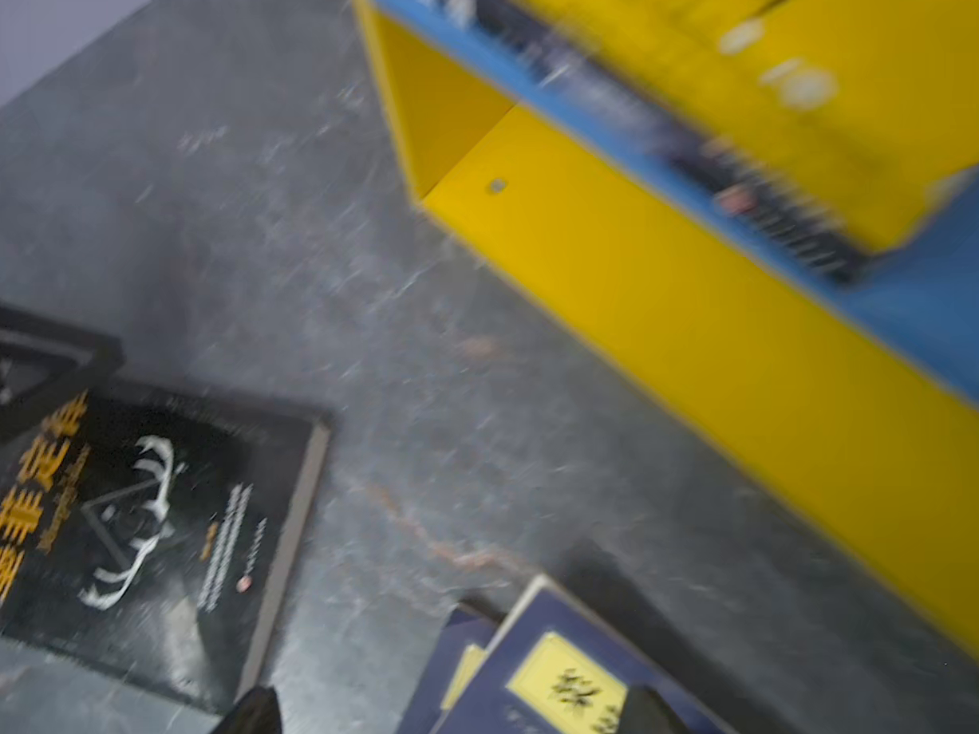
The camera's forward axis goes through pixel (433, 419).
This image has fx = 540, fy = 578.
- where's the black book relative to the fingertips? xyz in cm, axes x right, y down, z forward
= -18.5, 2.0, 20.4
